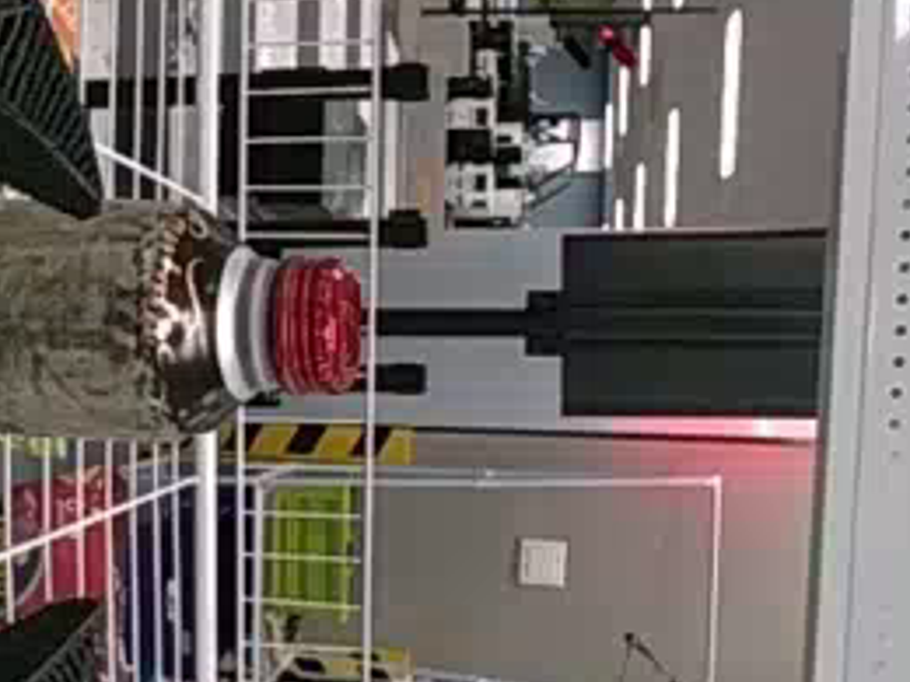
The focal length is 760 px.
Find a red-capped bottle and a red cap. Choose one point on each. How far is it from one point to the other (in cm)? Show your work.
Red-capped bottle: pixel (43, 323), depth ≈ 18.5 cm
Red cap: pixel (316, 313), depth ≈ 19.6 cm
Offset in the image plane ≈ 6.6 cm
Depth offset = 19.6 − 18.5 = 1.1 cm
Total distance = √(offset in the image plane² + depth offset²) = √(6.6² + 1.1²) = 6.7 cm
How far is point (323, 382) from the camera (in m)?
0.20
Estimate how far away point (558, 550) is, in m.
2.04
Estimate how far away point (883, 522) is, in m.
0.39
